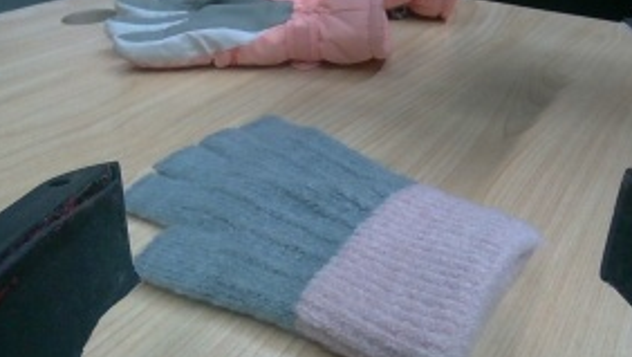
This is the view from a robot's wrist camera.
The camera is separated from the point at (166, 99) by 0.30 m.
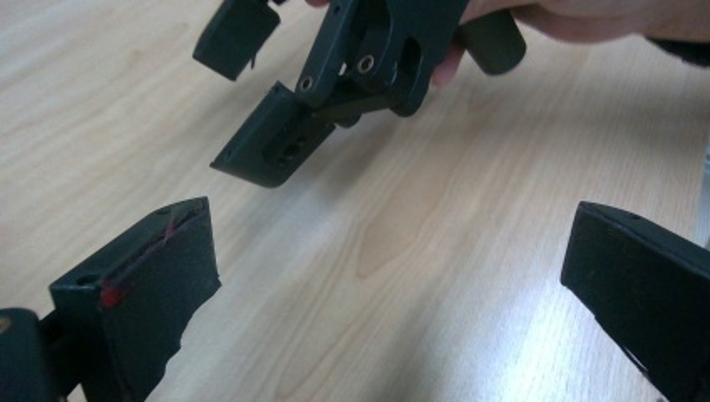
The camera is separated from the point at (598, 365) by 0.15 m.
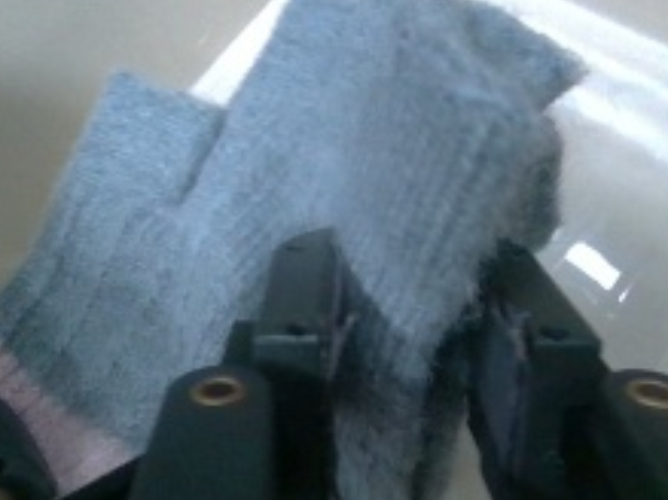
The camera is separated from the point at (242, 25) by 0.22 m.
